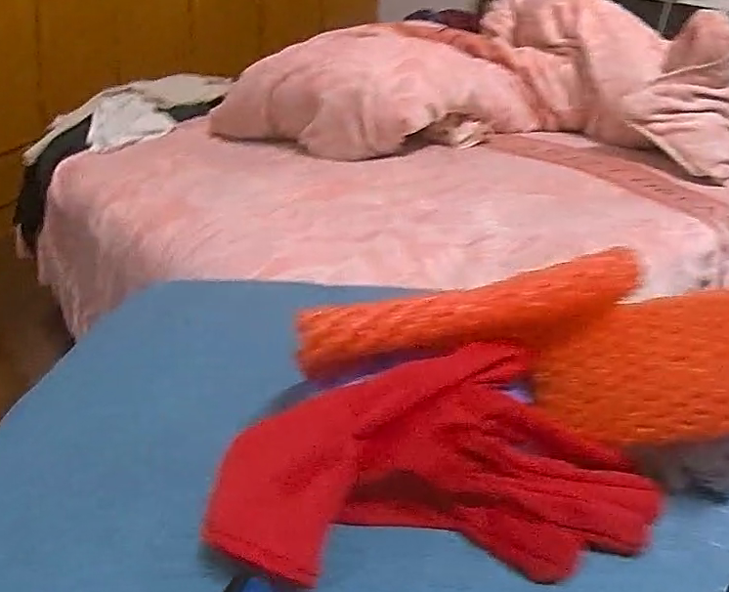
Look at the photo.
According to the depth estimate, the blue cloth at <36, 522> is 9.2 in from the camera.
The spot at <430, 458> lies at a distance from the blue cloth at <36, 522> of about 7.2 in.
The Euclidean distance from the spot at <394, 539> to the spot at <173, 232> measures 22.1 in.
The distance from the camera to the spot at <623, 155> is 39.4 in.
